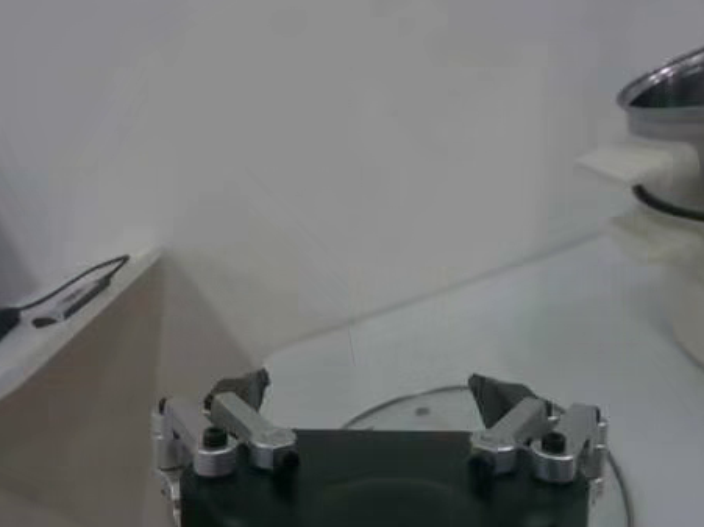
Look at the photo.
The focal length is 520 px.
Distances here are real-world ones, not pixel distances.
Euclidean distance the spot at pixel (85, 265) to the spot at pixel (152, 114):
24.0 cm
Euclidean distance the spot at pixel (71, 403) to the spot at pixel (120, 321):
17.5 cm
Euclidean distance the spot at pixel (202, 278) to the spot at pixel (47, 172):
24.7 cm
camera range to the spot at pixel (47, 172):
68.2 cm
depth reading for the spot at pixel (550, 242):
69.1 cm
